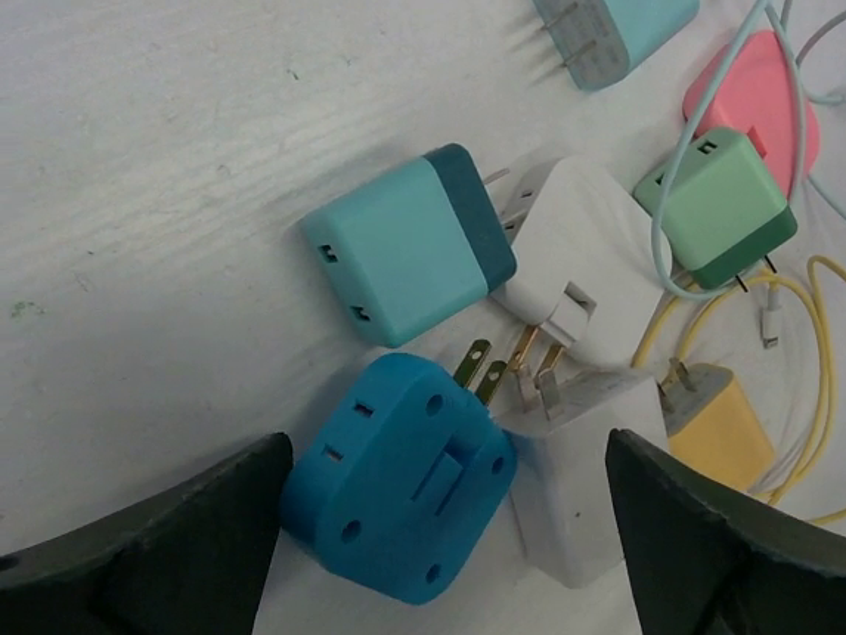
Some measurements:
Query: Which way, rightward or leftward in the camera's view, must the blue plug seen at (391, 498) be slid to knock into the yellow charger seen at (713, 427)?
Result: Rightward
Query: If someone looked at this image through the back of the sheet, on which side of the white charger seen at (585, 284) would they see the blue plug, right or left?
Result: Right
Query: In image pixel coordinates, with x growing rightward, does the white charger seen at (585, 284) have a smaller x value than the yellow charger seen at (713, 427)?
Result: Yes
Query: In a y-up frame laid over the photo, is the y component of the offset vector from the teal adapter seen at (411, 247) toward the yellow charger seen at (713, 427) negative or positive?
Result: Negative
